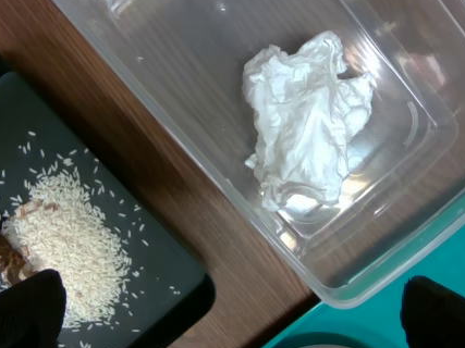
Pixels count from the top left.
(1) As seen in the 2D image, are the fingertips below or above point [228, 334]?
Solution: above
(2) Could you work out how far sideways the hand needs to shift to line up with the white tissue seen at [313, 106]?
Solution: right: 0.058 metres
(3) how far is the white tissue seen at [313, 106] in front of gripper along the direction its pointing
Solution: approx. 0.182 metres
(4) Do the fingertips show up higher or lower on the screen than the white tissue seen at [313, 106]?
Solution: lower
